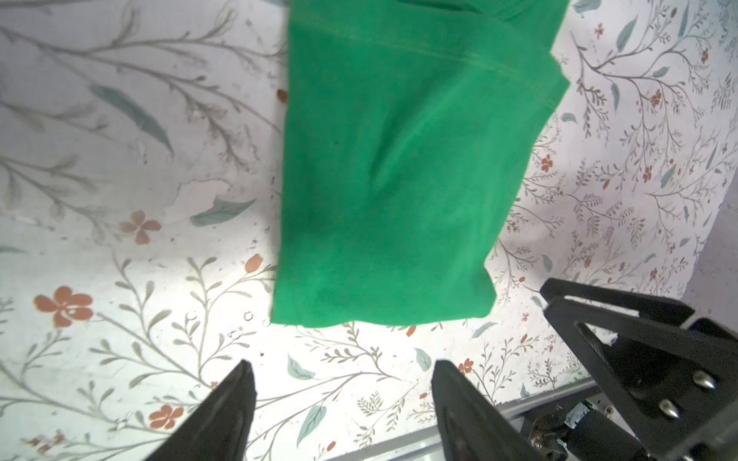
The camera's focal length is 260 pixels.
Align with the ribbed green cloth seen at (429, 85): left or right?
Right.
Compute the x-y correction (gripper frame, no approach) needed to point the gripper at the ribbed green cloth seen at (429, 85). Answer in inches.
Right 1.7 inches and up 3.5 inches.
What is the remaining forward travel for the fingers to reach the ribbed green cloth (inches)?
~3.3 inches.
